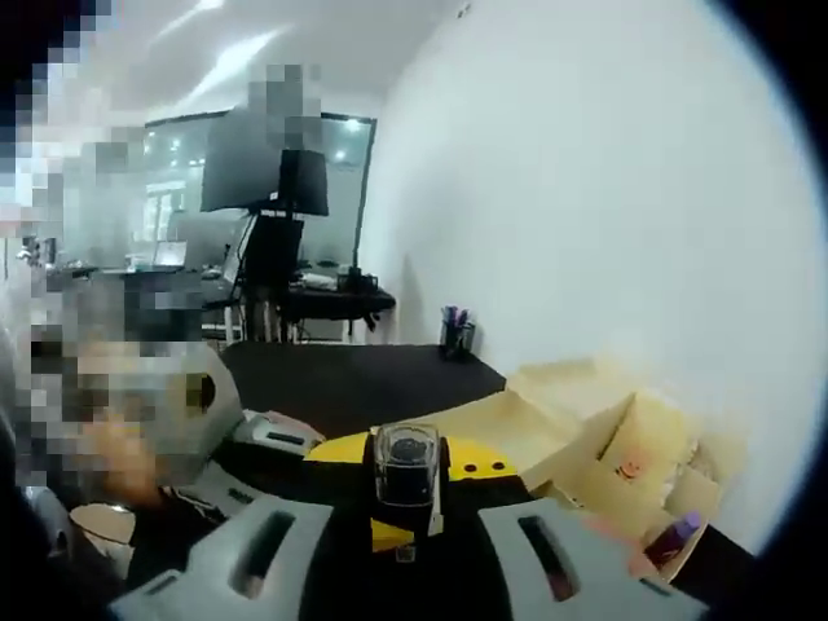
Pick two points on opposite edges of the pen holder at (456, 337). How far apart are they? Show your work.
True size ≈ 9.3 cm
Opposite edges: (440, 340), (473, 342)
Apparent size = √((473 - 440)² + (342 - 340)²) = 33 px
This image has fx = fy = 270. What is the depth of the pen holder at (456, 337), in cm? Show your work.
Distance from the camera = focal length × true size / apparent size = 270 × 9.3 / 33 = 76.1 cm
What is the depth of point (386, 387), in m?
0.55
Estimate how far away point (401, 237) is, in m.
1.46
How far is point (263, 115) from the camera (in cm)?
50.5
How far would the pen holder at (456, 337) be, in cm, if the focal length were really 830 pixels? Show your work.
Distance from the camera = focal length × true size / apparent size = 830 × 9.3 / 33 = 233.9 cm
